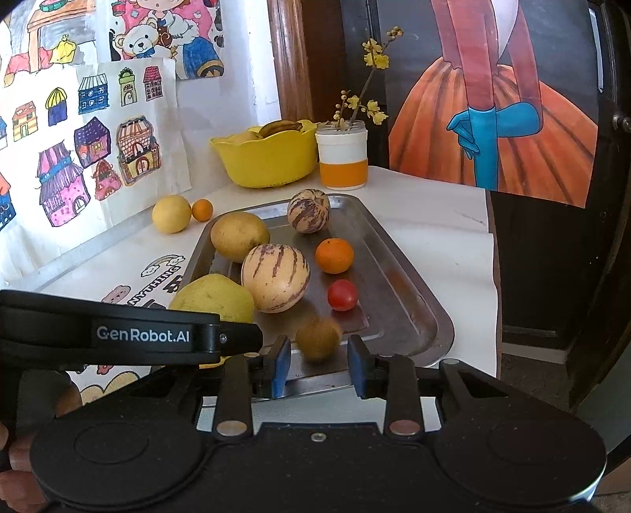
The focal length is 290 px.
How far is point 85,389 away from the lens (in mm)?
164

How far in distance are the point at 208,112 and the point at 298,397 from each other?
53.9cm

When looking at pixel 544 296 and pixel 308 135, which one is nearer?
pixel 308 135

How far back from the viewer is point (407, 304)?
21.7 centimetres

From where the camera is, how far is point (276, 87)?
548mm

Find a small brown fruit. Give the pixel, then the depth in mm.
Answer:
[318, 338], 159 mm

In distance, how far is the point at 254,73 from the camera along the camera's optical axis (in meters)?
0.55

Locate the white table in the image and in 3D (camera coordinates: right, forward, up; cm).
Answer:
[434, 205], at (16.1, 38.1, 9.2)

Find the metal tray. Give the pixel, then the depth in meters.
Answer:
(394, 300), 0.225 meters

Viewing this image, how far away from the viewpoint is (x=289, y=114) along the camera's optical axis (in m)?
0.56

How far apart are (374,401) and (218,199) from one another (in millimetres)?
445

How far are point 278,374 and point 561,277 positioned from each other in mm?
967

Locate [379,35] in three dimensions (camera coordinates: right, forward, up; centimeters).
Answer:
(15.6, 55.5, 59.9)

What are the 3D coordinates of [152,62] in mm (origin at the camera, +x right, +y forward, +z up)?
(-273, 334, 344)

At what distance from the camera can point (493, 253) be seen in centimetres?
25.6

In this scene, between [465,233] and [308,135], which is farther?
[308,135]

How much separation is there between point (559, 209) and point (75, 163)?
1.05 metres

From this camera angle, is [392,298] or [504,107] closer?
[392,298]

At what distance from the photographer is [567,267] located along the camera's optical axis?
2.170ft

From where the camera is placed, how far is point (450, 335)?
172 millimetres
